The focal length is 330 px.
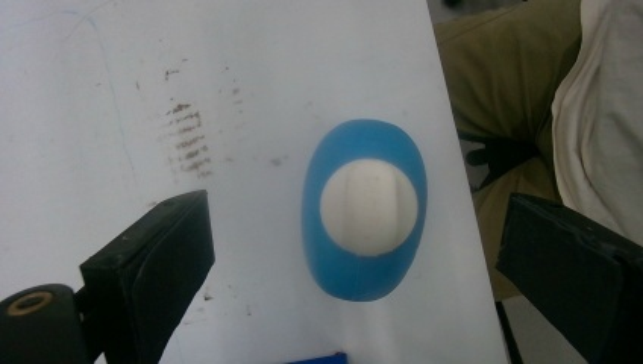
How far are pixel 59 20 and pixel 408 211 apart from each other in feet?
1.263

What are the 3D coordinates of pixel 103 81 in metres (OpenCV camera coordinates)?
(-0.209, -0.097, 0.312)

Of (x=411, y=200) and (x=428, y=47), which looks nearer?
(x=411, y=200)

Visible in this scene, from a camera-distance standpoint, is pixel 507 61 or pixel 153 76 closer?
pixel 153 76

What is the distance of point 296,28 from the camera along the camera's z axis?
298mm

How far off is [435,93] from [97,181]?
329 millimetres

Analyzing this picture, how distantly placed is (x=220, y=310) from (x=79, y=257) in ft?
0.492

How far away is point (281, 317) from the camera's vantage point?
30.8 cm

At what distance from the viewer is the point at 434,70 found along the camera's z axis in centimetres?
29.1

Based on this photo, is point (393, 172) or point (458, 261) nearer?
point (393, 172)

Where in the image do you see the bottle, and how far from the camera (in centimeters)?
[364, 207], 10.3 centimeters

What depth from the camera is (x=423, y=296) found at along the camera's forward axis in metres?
0.298

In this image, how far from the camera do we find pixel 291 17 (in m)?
0.298

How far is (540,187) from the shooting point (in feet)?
1.394

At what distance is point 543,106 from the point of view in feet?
1.347

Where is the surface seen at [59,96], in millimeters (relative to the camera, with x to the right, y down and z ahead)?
(-254, -83, 316)

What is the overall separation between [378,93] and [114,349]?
27.3cm

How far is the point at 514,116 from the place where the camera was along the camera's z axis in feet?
1.404
